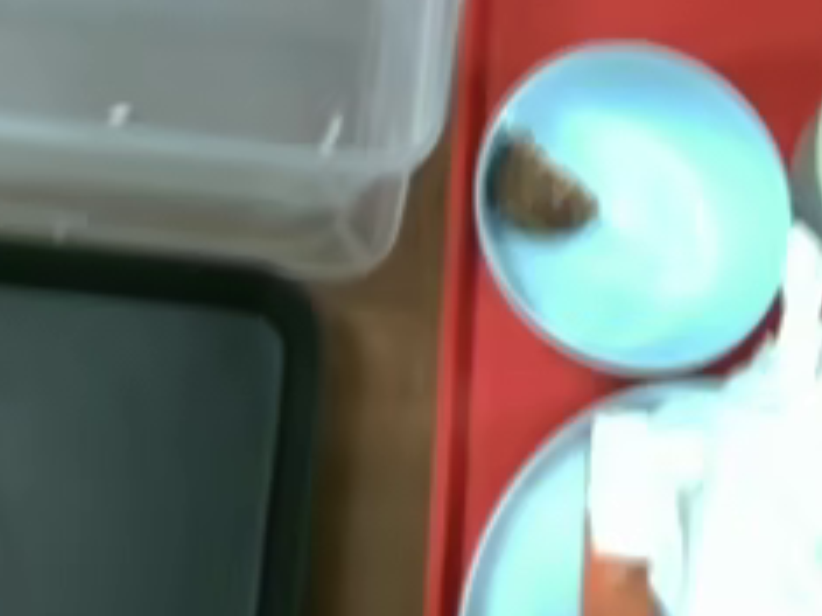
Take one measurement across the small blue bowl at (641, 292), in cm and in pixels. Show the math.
Physical span ≈ 11.6 cm
Edges: (477, 210), (788, 210)
Span in the image = 788 − 477 = 311 px
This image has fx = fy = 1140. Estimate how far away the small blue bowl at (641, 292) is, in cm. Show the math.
Distance from the camera = focal length × physical span ÷ span in the image = 1140 × 11.6 ÷ 311 = 42.5 cm
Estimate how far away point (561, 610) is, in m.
0.402
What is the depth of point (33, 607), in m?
0.359
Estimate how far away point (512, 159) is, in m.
0.410
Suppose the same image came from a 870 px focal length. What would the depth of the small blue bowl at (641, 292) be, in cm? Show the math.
Distance from the camera = focal length × physical span ÷ span in the image = 870 × 11.6 ÷ 311 = 32.5 cm
